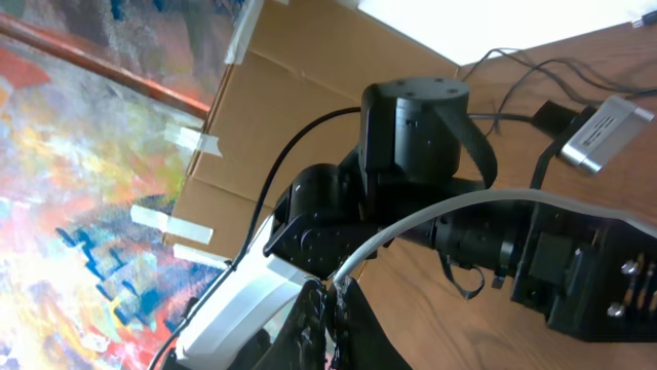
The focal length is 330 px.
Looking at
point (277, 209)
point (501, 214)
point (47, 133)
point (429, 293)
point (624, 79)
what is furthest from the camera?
point (47, 133)

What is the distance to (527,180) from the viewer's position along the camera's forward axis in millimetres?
586

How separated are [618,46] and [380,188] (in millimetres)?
546

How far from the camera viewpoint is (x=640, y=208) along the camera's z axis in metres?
0.407

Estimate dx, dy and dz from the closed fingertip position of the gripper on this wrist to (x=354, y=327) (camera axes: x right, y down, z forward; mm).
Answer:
(6, -6, -27)

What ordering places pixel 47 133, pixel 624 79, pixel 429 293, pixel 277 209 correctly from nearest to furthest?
pixel 277 209 < pixel 624 79 < pixel 429 293 < pixel 47 133

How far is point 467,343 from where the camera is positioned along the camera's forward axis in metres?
0.572

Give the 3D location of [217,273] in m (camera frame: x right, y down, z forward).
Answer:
(-0.331, 0.276, 1.015)

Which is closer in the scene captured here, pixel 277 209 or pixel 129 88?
pixel 277 209

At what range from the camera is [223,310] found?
27.7 cm

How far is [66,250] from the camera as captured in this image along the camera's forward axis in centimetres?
93.2

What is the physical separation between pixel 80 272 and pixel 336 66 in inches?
37.00

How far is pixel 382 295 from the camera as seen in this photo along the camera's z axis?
900 mm

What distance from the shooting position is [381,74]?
94.9 centimetres

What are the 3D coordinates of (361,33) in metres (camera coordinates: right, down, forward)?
(0.101, -0.412, 0.914)

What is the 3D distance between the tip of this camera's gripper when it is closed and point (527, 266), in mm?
148

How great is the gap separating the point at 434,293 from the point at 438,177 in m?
0.550

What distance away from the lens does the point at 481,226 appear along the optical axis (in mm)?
219

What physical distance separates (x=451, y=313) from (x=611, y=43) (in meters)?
0.534

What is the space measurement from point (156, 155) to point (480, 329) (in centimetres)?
87.7

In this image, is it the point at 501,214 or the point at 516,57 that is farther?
the point at 516,57

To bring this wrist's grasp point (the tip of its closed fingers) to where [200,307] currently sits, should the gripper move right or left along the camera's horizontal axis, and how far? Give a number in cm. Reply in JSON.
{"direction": "left", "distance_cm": 11.5}

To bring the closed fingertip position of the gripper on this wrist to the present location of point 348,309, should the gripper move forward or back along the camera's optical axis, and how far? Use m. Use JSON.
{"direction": "back", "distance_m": 0.021}

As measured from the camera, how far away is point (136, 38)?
2.764 ft

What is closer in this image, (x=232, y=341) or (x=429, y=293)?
(x=232, y=341)

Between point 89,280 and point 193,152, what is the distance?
19.18 inches

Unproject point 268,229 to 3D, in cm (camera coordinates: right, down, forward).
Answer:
(-4.6, 3.7, 26.8)
